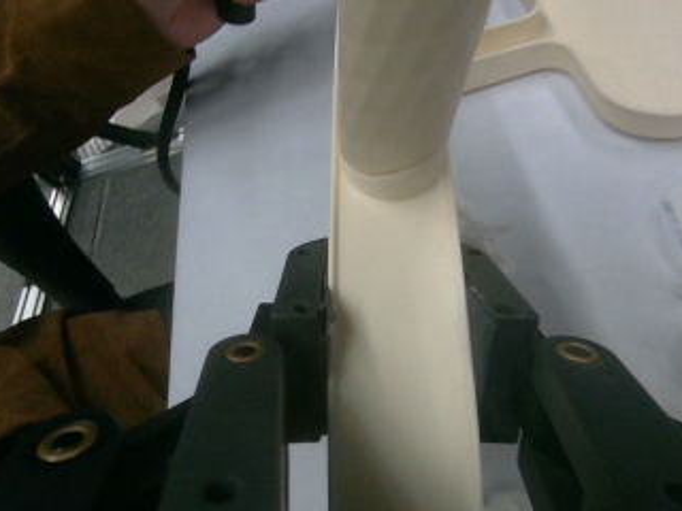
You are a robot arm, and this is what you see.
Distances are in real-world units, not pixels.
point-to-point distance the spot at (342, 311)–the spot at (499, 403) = 1.3 inches
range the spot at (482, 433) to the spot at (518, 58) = 9.2 inches
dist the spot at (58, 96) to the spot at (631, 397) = 12.7 inches
